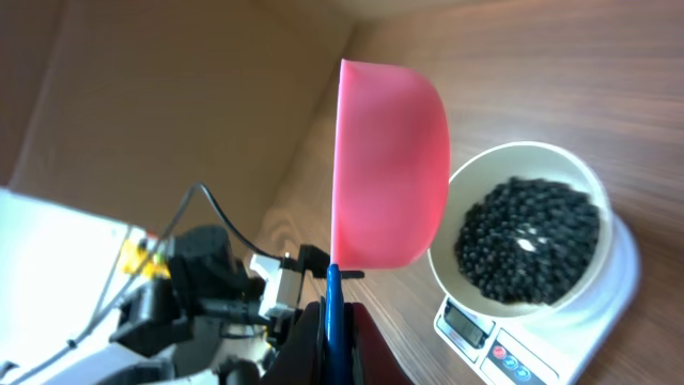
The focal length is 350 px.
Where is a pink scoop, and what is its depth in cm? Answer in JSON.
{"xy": [390, 180], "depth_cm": 10.7}
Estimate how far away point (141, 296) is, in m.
0.411
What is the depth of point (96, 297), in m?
2.563
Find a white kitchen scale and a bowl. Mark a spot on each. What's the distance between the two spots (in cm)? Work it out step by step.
White kitchen scale: at (535, 352), depth ≈ 33.4 cm
Bowl: at (524, 159), depth ≈ 35.1 cm
Difference in the image plane ≈ 18.8 cm
Depth difference = 35.1 - 33.4 = 1.7 cm
Total distance = sqrt(difference in the image plane^2 + depth difference^2) = sqrt(18.8^2 + 1.7^2) = 18.9 cm
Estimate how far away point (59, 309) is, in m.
2.486
